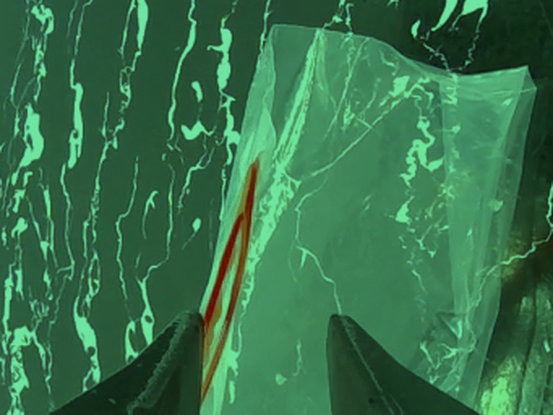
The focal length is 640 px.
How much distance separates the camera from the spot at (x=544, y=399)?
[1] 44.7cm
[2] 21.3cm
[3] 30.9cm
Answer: [2] 21.3cm
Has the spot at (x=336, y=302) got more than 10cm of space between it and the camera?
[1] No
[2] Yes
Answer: [2] Yes
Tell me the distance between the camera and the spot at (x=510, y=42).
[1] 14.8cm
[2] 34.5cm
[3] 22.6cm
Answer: [3] 22.6cm
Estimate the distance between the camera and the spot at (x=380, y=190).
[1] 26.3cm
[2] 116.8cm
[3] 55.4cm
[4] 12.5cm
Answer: [1] 26.3cm
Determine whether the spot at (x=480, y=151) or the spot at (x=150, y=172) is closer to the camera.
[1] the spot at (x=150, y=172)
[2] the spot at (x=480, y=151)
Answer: [2] the spot at (x=480, y=151)
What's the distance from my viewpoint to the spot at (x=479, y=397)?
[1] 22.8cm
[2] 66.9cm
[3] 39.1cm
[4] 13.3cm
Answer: [1] 22.8cm
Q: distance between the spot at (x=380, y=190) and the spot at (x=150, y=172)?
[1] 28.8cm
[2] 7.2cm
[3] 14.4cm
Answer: [3] 14.4cm
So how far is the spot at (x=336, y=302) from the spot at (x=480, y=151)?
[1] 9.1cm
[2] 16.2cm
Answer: [1] 9.1cm
